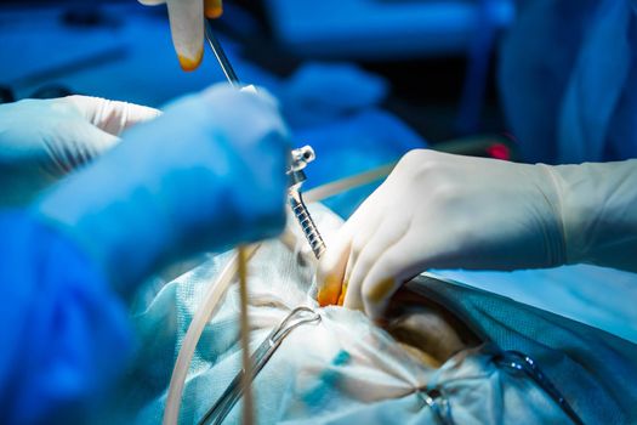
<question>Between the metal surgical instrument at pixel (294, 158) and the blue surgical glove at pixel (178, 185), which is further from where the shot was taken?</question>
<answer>the metal surgical instrument</answer>
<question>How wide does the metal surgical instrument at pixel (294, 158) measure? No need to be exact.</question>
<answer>approx. 16 millimetres</answer>
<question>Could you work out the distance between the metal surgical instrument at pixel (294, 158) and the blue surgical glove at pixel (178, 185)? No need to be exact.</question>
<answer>approx. 135 millimetres</answer>
